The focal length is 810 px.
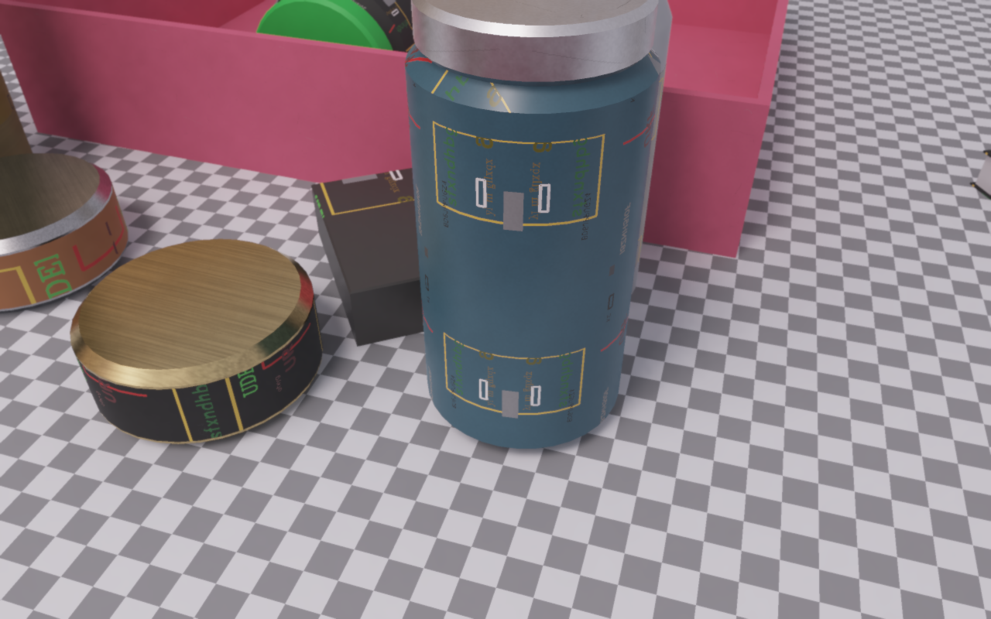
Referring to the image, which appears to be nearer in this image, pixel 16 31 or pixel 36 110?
pixel 16 31

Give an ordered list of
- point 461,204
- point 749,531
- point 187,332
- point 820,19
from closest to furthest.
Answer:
point 461,204 → point 749,531 → point 187,332 → point 820,19

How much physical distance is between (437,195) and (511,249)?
0.026 metres

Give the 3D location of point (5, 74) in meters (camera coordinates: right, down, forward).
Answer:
(-0.327, -0.157, 0.543)

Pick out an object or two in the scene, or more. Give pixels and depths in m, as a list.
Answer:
- jar (529,206): 0.217 m

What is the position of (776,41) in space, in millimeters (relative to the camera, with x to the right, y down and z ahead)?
(133, -127, 385)

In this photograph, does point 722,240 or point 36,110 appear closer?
point 722,240

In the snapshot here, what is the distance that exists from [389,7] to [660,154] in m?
0.167

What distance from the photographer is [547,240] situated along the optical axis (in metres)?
0.224

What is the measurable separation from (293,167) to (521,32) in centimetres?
26.3

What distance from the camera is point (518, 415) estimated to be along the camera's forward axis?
0.873 feet

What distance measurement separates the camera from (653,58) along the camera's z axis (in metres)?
0.222

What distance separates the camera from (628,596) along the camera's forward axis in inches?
9.42

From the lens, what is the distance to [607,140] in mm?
211

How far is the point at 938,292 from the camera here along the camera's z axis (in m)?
0.355

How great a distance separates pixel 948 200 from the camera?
41.6 cm

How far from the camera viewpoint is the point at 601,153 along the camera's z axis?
0.695 feet

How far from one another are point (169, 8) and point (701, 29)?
37.7 cm
